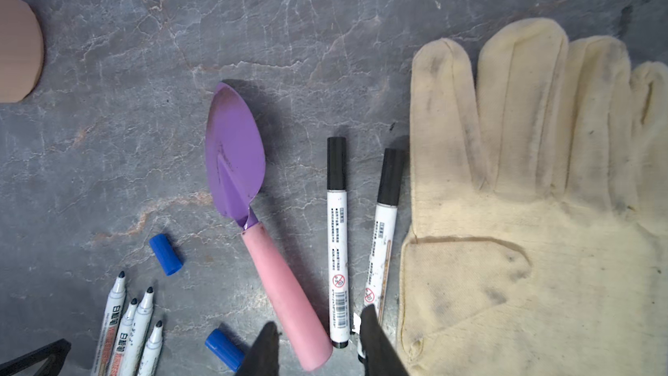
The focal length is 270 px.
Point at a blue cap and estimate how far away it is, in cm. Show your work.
Pixel: (171, 263)
Opposite edges: (154, 236), (176, 272)
Span in pixels = √((176 − 154)² + (272 − 236)²) = 42 px
Actual span ≈ 3.6 cm
Distance from the camera = focal length × actual span ÷ span in pixels = 270 × 3.6 ÷ 42 = 23.1 cm
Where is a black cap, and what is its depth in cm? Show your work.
Pixel: (393, 155)
Opposite edges: (387, 204), (395, 149)
Span in pixels = √((395 − 387)² + (204 − 149)²) = 56 px
Actual span ≈ 3.3 cm
Distance from the camera = focal length × actual span ÷ span in pixels = 270 × 3.3 ÷ 56 = 15.9 cm
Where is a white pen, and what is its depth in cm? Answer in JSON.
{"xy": [114, 304], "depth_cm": 26.2}
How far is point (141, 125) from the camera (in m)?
0.255
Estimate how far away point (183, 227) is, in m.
0.245
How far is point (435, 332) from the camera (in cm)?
17.0
